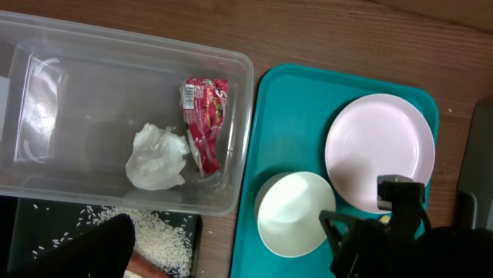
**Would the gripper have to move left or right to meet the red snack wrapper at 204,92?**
To reach the red snack wrapper at 204,92, the hand has to go left.

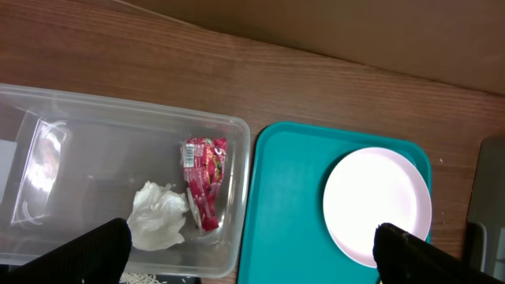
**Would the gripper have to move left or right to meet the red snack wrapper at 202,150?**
To reach the red snack wrapper at 202,150, the hand has to go left.

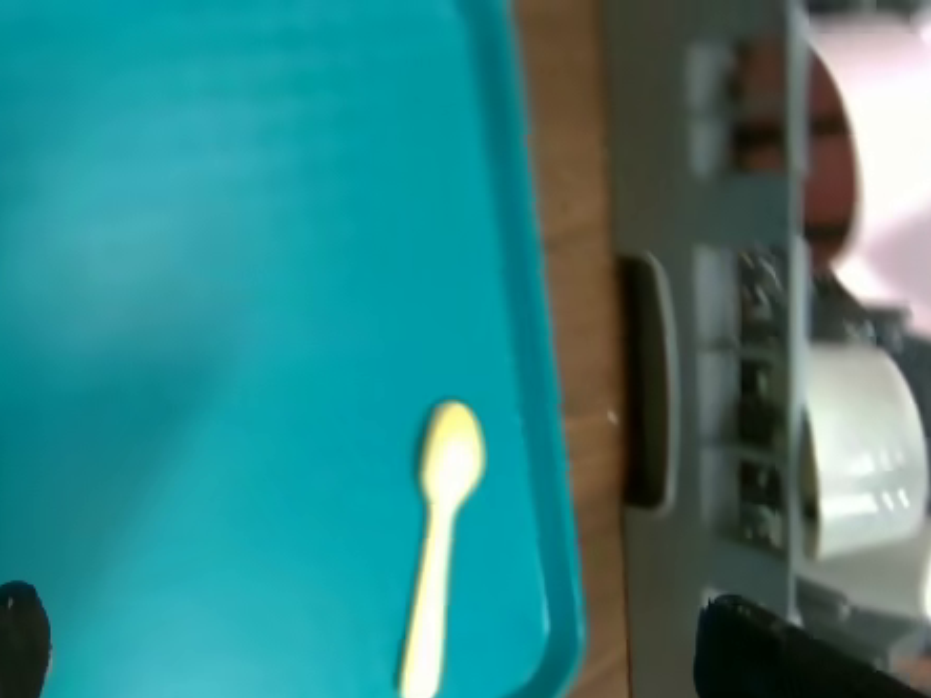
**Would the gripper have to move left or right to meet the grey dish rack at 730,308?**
To reach the grey dish rack at 730,308, the hand has to go right.

